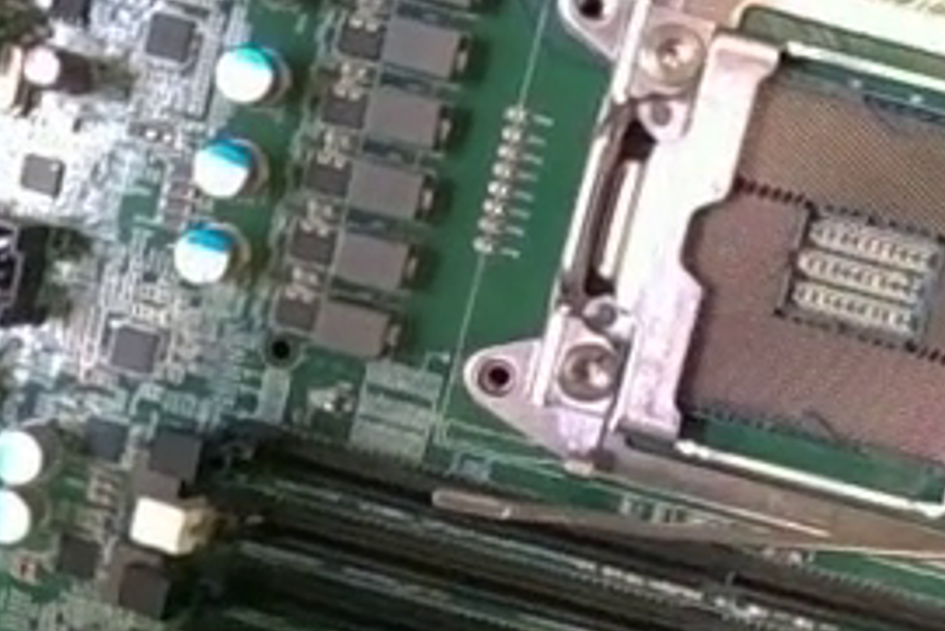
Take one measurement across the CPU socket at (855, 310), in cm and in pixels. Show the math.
Physical size ≈ 7.9 cm
Endpoints: (795, 543), (933, 10)
Apparent size = √((933 - 795)² + (543 - 10)²) = 551 px
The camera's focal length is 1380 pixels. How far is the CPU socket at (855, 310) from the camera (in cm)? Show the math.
Distance = focal length × physical size / apparent size = 1380 × 7.9 / 551 = 19.8 cm
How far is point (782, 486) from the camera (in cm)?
20.2
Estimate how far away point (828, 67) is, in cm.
19.5
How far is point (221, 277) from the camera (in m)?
0.196
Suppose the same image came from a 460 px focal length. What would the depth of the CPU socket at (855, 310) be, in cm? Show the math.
Distance = focal length × physical size / apparent size = 460 × 7.9 / 551 = 6.6 cm
